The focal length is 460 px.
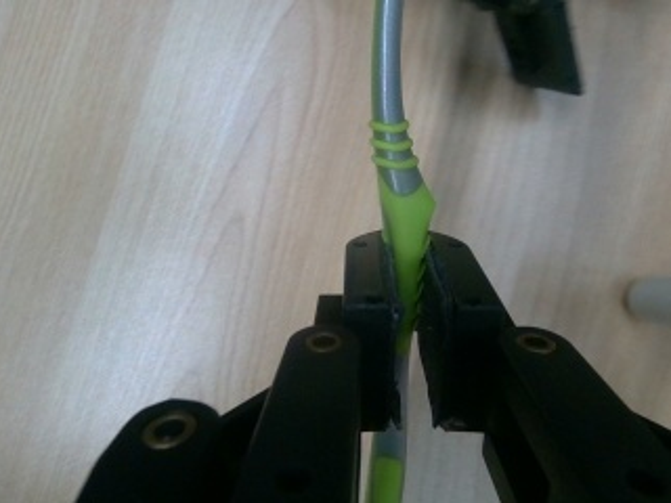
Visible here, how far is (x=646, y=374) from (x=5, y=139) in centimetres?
25.9

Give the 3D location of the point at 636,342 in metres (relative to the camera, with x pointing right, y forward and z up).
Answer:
(0.120, 0.174, -0.036)

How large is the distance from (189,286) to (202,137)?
0.06m

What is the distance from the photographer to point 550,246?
0.571 ft

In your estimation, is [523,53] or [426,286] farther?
[523,53]

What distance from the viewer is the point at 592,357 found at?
0.17m

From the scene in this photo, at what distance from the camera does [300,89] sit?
0.17 m

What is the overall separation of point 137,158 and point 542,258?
158 mm

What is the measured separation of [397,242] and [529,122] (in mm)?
111

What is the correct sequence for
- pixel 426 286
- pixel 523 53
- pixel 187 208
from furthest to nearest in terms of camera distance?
1. pixel 187 208
2. pixel 523 53
3. pixel 426 286

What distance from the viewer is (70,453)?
168 millimetres

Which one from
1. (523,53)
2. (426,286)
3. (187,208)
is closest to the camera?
(426,286)

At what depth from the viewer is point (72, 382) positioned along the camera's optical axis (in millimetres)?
169

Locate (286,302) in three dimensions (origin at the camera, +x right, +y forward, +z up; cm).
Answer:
(-1.8, 17.1, -1.9)

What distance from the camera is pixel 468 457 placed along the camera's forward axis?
17.2 cm

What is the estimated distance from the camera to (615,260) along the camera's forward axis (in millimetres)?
175

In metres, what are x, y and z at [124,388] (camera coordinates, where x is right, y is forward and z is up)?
(-0.076, 0.169, -0.050)

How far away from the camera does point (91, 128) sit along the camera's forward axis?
17.0 cm

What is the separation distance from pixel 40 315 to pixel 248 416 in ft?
0.45

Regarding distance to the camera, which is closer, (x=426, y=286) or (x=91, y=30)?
(x=426, y=286)

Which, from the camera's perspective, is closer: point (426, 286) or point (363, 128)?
point (426, 286)

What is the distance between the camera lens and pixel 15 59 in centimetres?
17.1

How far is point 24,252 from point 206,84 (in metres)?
0.09
